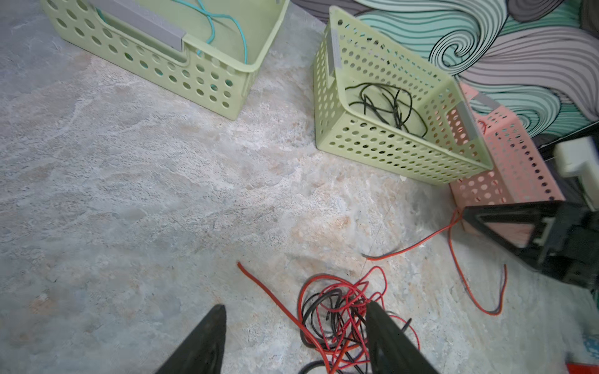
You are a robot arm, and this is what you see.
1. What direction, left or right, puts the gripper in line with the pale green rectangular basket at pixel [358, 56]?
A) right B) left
A)
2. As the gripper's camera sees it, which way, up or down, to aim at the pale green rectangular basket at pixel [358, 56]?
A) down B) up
B)
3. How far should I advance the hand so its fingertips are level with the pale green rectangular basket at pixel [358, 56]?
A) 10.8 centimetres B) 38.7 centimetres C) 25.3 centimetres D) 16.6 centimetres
B)
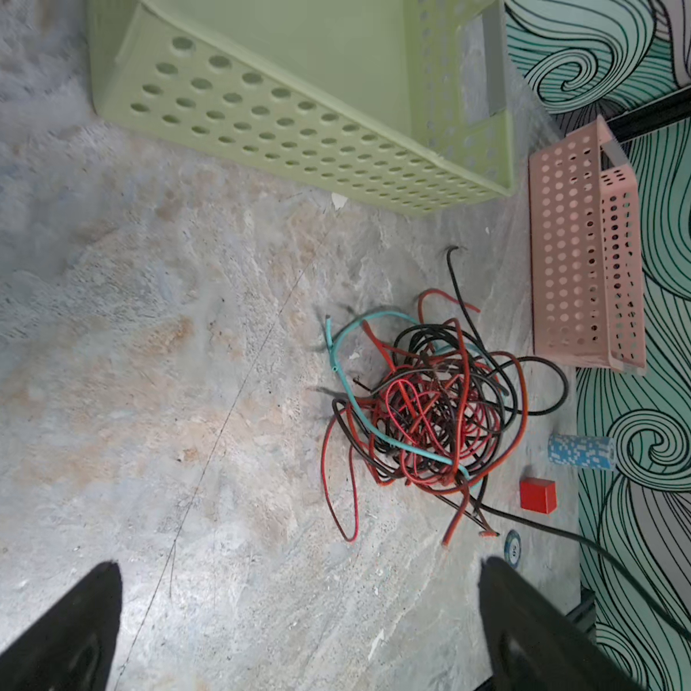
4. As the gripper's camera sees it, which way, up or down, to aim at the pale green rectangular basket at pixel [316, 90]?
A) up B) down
A)
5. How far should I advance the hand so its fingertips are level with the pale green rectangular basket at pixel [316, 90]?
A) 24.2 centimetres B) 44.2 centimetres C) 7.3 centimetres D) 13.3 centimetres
D)
